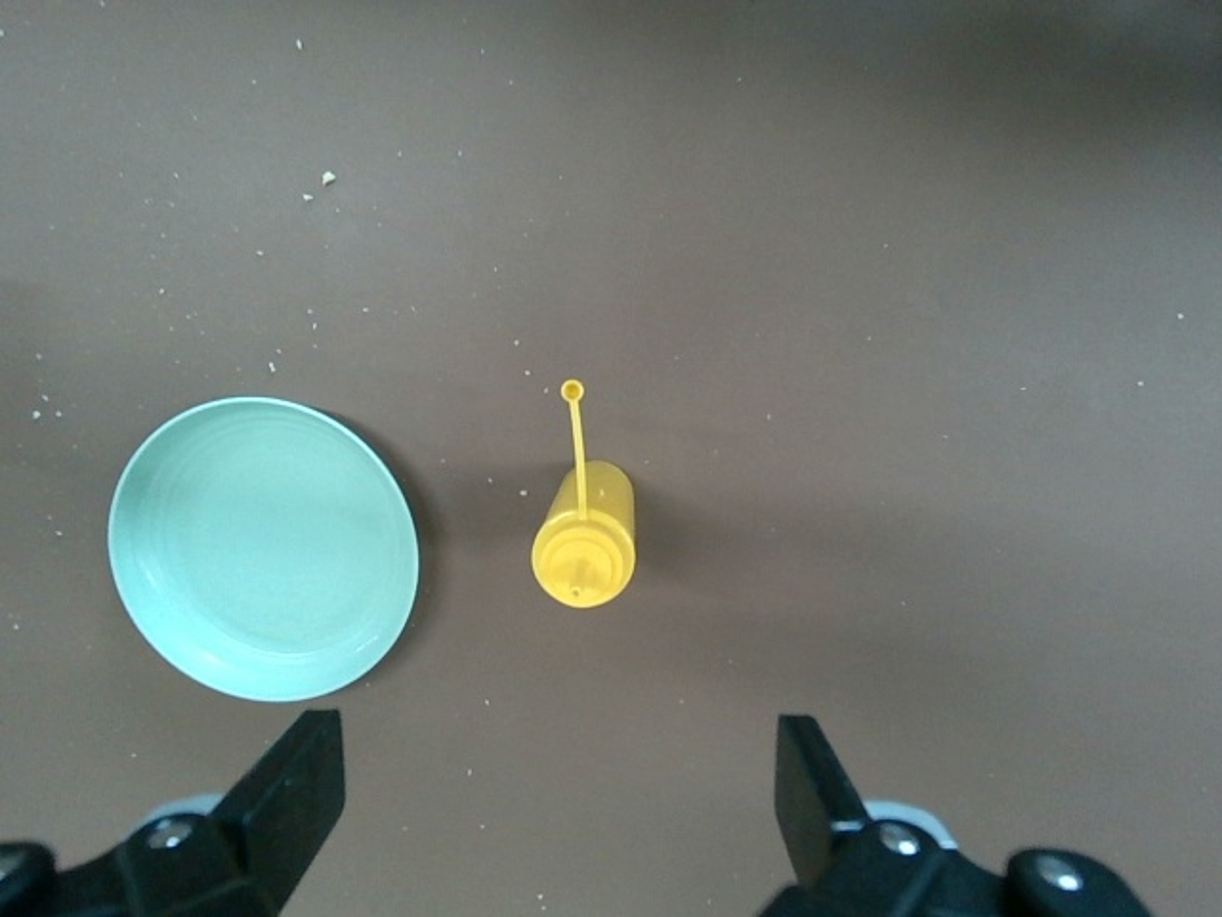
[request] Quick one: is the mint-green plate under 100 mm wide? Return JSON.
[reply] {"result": false}
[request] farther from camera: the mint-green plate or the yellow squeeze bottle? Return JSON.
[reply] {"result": "mint-green plate"}
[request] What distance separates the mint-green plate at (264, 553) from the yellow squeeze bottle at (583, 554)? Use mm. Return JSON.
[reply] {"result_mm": 266}
